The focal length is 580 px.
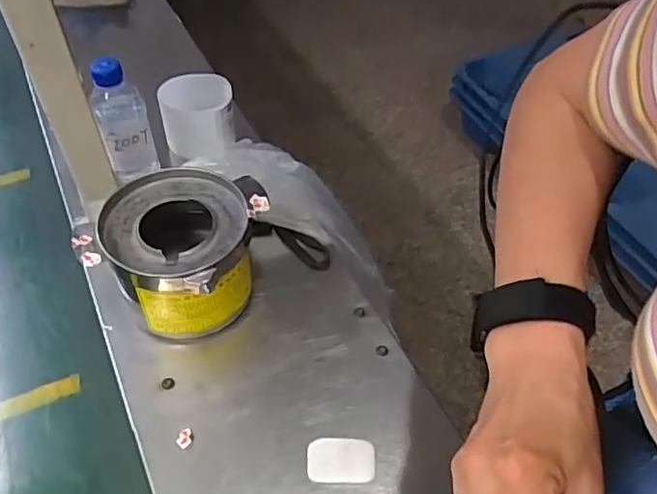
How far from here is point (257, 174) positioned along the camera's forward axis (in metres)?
0.67

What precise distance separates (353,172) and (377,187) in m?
0.11

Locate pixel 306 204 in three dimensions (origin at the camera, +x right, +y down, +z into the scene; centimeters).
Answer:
(-2.6, -5.1, 68.7)

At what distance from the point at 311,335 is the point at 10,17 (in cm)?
38.5

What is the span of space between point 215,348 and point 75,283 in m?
0.20

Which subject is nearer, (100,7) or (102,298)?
(102,298)

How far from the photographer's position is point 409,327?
1.40 meters

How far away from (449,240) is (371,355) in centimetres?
104.2

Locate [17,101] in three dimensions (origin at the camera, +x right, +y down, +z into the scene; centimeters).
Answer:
(-45.1, -21.2, 83.4)

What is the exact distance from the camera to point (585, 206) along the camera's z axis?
12.73 inches

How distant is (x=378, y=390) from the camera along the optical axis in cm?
56.1

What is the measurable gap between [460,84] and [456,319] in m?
0.73

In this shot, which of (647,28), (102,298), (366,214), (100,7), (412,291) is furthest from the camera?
(366,214)

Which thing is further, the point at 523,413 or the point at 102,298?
the point at 102,298

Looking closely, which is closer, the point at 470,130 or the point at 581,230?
the point at 581,230

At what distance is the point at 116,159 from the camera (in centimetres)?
67.5

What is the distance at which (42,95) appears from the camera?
1.686 ft

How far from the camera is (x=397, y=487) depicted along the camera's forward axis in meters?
0.50

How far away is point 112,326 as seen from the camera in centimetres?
58.7

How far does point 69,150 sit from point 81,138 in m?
0.02

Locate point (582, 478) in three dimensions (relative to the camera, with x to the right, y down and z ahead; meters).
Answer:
(0.114, 0.104, 0.259)

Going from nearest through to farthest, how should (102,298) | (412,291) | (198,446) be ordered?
(198,446) < (102,298) < (412,291)

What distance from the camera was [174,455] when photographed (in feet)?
1.66
